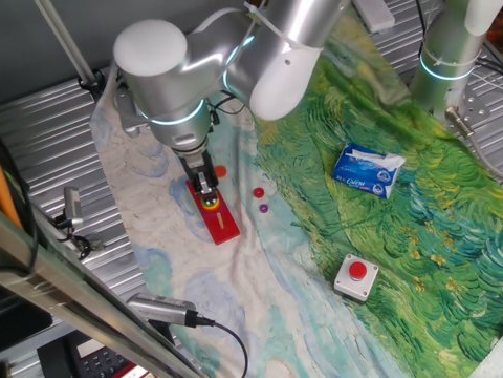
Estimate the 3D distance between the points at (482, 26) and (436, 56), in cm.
11.8
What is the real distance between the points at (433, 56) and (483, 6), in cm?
17.8
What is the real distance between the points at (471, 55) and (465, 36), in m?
0.066
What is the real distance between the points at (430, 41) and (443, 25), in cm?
6.0
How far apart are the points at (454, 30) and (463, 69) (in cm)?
11.7
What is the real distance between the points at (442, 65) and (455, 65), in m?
0.027
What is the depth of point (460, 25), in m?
0.955
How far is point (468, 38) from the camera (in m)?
0.978
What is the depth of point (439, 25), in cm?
99.6
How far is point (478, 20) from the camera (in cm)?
92.7
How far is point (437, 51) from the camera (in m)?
1.036
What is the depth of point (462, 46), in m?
0.999
